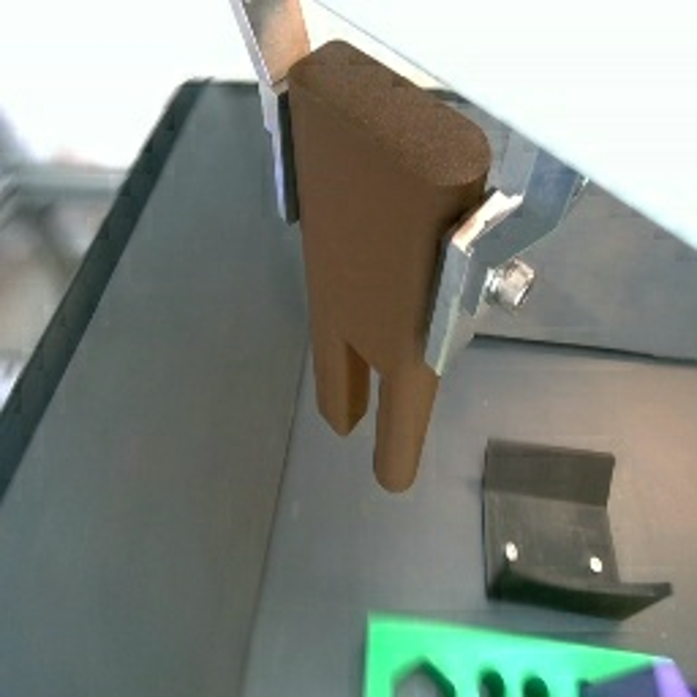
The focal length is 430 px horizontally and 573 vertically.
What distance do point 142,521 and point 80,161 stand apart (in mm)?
579

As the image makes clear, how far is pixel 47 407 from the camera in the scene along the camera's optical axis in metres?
0.323

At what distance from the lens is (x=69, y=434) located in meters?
0.309

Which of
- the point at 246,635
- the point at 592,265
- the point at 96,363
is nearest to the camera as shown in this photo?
the point at 96,363

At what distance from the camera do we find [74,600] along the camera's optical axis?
11.33 inches

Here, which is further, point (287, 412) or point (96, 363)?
point (287, 412)

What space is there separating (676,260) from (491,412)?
0.245 m

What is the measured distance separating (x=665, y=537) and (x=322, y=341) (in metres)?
0.403

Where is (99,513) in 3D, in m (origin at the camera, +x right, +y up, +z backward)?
(-0.177, -0.089, -0.311)

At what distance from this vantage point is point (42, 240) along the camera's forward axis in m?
0.630

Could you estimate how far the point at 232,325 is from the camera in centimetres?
44.2

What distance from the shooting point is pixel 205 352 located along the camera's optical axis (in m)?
0.410

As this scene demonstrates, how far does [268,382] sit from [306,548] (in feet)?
0.440

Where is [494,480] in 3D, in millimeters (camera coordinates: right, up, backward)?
(153, -96, -423)

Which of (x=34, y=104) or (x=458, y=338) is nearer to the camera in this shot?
(x=458, y=338)

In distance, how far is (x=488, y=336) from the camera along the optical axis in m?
0.519

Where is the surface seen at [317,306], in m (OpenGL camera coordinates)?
(-0.010, 0.015, -0.186)

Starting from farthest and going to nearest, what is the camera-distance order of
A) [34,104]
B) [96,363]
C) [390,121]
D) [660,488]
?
[34,104], [660,488], [96,363], [390,121]

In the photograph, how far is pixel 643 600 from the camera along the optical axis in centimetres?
33.1

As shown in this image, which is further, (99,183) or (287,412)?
(99,183)

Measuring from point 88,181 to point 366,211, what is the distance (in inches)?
28.45

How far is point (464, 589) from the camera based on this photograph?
1.285ft

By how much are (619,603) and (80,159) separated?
85.9 centimetres
